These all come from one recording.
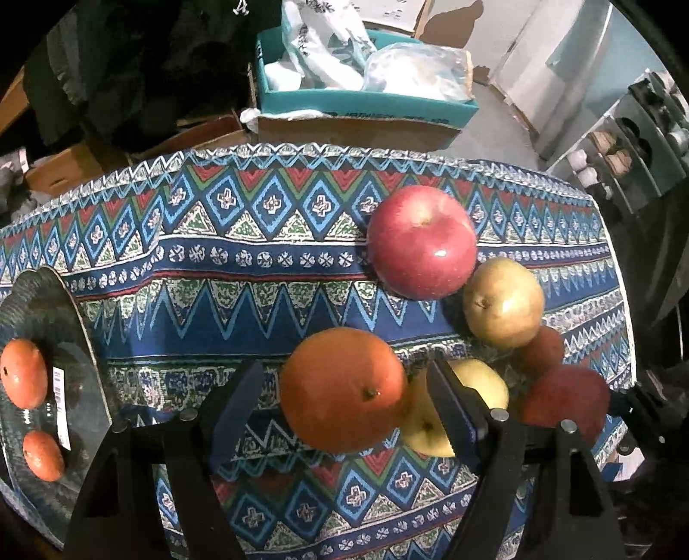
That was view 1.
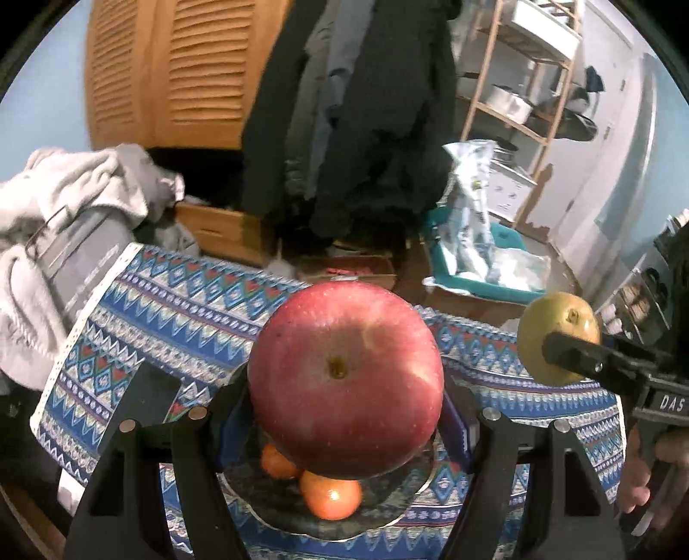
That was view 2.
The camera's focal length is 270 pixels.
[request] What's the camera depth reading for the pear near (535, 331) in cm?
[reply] 12.4 cm
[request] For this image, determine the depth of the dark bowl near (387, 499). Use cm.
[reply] 23.3 cm
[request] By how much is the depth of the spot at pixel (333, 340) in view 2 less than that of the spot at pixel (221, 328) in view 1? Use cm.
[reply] 6.4 cm
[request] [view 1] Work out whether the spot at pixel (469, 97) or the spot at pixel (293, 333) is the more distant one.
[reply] the spot at pixel (469, 97)
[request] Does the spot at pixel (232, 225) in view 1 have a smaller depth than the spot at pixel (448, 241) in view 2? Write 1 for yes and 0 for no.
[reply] 1
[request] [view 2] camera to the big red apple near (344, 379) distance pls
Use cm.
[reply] 7.2 cm
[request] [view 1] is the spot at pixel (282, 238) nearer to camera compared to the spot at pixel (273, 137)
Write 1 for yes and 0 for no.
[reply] 1
